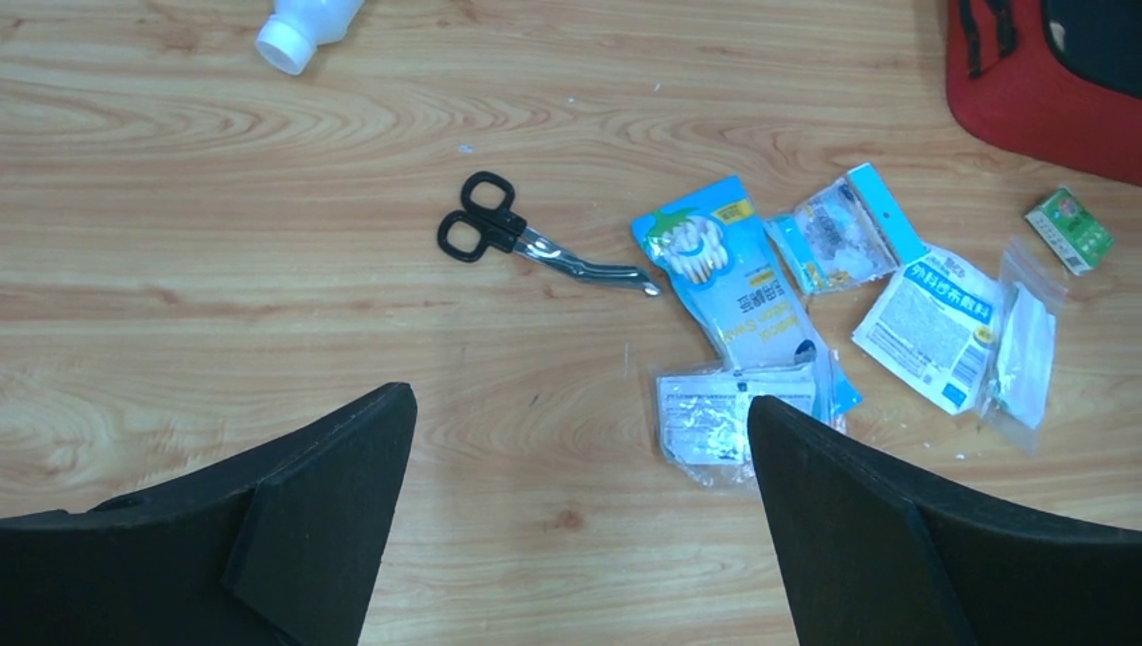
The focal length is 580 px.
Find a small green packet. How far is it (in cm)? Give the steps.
Position in the image: (1076, 236)
Endpoints: (1042, 202), (1099, 261)
Size in the image = √((1099 − 1042)² + (261 − 202)²) = 82 px
Real size ≈ 6.1 cm
Depth = focal length × real size ÷ size in the image = 580 × 6.1 ÷ 82 = 43.1 cm
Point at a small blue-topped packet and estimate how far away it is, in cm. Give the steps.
Position in the image: (846, 238)
Endpoints: (818, 193), (870, 281)
Size in the image = √((870 − 818)² + (281 − 193)²) = 102 px
Real size ≈ 7.0 cm
Depth = focal length × real size ÷ size in the image = 580 × 7.0 ÷ 102 = 39.8 cm
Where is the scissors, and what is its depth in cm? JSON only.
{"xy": [505, 232], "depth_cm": 37.3}
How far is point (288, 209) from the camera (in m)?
0.358
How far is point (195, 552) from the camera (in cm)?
6.6
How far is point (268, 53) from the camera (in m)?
0.348
